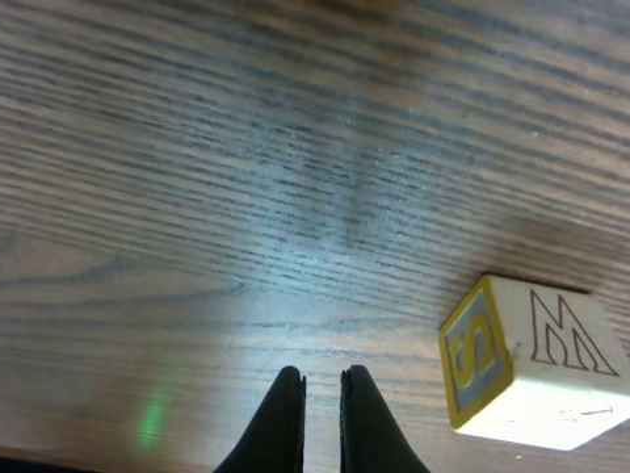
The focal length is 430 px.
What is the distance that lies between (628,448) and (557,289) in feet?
0.40

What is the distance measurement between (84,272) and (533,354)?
0.12 metres

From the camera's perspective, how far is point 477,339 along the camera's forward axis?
102mm

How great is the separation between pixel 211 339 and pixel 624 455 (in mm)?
181

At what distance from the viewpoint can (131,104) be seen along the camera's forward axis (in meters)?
0.08

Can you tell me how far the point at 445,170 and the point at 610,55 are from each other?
3.2 centimetres

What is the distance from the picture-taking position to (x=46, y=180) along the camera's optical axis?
9.6cm

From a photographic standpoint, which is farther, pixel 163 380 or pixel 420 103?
pixel 163 380

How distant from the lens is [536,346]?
3.61 inches

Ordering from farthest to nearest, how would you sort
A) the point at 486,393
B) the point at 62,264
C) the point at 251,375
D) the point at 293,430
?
1. the point at 251,375
2. the point at 62,264
3. the point at 486,393
4. the point at 293,430

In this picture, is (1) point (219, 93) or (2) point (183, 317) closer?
(1) point (219, 93)

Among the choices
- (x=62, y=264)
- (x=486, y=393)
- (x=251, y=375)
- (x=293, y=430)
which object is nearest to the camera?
(x=293, y=430)

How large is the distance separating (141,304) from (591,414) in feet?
0.39

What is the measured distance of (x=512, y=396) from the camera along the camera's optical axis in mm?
88

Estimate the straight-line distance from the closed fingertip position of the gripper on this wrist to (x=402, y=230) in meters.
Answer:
0.04

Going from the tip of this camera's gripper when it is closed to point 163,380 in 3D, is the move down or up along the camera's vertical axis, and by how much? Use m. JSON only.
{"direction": "down", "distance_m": 0.021}

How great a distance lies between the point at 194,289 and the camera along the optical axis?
0.12 m

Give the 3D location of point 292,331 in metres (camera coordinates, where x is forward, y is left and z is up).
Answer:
(0.132, 0.007, -0.029)

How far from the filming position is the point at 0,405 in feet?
0.63

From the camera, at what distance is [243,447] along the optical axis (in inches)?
2.44

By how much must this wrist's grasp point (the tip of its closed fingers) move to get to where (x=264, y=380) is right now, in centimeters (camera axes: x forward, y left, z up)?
(6.0, 1.8, -1.8)

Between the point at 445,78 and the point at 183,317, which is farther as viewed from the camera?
the point at 183,317

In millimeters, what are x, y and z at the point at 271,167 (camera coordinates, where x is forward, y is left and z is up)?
(89, 9, 14)

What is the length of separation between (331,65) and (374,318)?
0.07 m

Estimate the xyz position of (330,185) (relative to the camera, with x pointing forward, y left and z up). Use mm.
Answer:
(92, -3, 11)

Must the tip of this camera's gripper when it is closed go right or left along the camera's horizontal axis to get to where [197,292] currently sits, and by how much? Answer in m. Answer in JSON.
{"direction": "left", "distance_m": 0.033}

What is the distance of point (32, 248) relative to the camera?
11.4 cm
